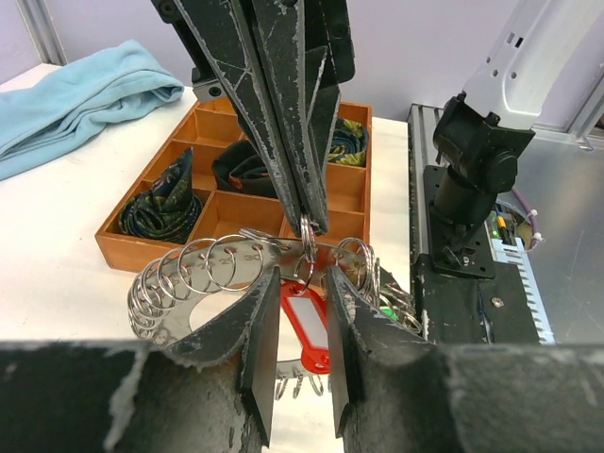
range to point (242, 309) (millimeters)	100
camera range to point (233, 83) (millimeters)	122
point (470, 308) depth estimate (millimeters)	373
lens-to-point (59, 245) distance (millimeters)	391
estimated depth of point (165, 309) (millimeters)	173
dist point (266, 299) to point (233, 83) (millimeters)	72
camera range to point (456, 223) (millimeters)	439
